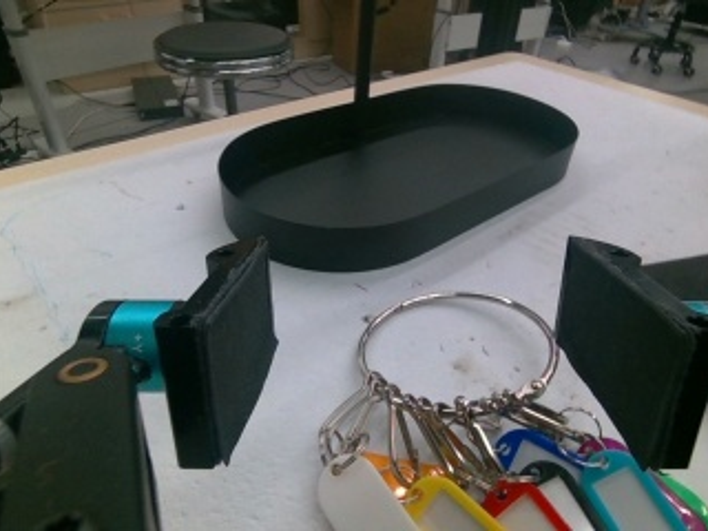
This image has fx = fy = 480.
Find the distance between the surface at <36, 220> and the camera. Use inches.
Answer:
roughly 12.0 inches
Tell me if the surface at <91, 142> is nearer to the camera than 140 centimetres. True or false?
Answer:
false
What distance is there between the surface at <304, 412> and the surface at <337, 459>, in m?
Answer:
roughly 0.035 metres
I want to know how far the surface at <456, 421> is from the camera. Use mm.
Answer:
roughly 177 millimetres
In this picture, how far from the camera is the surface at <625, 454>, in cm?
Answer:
roughly 16.2 centimetres
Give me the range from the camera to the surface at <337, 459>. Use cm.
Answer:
roughly 16.6 centimetres
